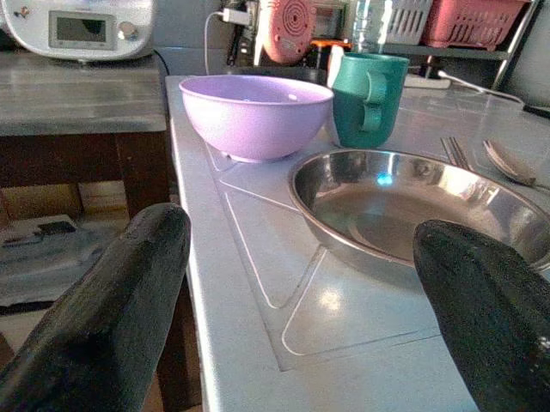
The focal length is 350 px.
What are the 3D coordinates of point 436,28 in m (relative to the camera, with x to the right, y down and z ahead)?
(0.408, -0.449, 0.869)

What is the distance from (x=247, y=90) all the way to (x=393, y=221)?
22.6 cm

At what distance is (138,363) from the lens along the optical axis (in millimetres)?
67

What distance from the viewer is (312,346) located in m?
0.154

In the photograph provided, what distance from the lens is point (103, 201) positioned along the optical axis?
960 mm

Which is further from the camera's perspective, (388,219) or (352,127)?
(352,127)

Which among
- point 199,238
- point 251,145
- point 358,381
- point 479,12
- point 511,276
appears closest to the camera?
point 511,276

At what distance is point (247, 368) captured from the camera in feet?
0.468

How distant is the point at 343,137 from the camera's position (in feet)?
1.202

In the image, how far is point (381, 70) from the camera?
32.2 centimetres

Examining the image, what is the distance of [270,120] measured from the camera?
0.276 meters

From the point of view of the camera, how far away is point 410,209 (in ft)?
0.846

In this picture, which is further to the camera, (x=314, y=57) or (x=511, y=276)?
(x=314, y=57)

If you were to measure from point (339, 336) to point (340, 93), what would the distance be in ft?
0.857

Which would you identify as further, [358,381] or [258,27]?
[258,27]

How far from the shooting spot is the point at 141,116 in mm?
437

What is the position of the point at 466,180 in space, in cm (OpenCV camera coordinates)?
(14.4, -1.9, 25.9)

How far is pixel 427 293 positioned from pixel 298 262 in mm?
117

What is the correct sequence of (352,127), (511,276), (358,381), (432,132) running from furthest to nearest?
(432,132), (352,127), (358,381), (511,276)

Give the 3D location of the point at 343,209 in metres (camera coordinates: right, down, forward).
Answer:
(0.050, 0.002, 0.255)

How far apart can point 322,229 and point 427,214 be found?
0.353 feet

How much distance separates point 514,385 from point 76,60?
0.846 meters

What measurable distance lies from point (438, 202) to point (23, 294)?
2.833 feet
